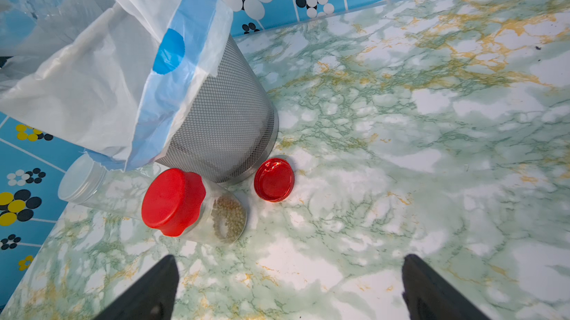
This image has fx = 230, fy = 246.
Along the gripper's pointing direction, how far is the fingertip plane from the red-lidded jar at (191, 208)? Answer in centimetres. 13.5 cm
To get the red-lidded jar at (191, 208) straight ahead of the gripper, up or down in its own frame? down
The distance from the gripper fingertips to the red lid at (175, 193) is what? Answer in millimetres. 203 mm
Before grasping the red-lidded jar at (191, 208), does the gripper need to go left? yes
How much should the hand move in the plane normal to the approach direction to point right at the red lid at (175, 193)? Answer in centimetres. 12.3 cm left / 8.0 cm down
